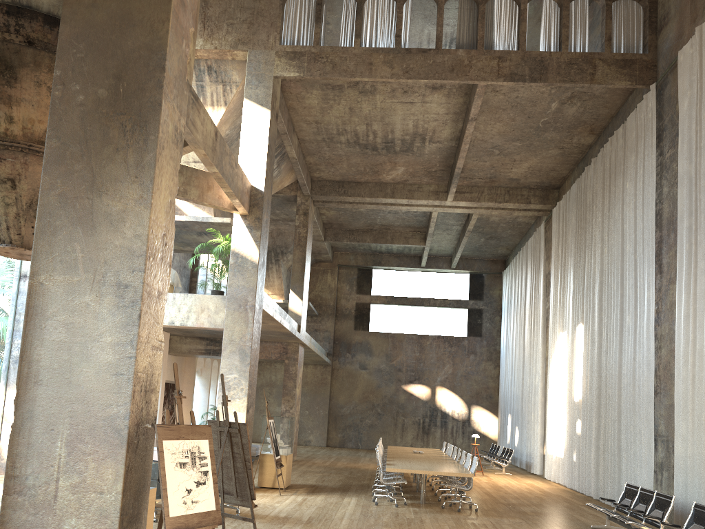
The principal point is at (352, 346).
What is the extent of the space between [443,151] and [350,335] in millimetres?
13067

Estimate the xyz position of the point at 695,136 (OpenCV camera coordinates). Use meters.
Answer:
(5.79, -3.54, 10.22)

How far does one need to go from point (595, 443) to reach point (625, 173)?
6.20 metres

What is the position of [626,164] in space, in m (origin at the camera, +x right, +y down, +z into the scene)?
(6.09, -4.02, 13.43)

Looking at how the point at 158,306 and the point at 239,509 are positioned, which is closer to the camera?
the point at 158,306

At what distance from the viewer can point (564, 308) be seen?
17691 mm

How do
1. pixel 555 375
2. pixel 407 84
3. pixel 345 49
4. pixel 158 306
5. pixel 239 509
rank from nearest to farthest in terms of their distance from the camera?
pixel 158 306 < pixel 239 509 < pixel 345 49 < pixel 407 84 < pixel 555 375

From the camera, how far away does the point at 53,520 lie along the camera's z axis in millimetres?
5313

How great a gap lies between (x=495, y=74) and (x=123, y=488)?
1129cm

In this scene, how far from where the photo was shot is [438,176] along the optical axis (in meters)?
19.3

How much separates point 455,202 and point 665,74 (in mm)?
8604

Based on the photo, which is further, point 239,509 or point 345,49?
point 345,49

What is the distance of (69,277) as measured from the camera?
5.55 meters

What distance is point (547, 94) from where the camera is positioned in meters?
14.1

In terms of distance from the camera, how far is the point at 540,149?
16963mm

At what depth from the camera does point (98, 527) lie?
5.28 m

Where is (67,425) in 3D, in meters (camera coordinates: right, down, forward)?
(-2.55, 0.70, 5.40)

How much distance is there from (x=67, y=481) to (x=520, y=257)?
21.9 metres

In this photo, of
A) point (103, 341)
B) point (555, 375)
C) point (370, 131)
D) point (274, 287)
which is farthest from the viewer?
point (274, 287)

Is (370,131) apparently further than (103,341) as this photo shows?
Yes

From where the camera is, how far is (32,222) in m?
8.21

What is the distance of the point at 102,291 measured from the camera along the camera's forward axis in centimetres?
552

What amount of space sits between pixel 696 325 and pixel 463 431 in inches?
747
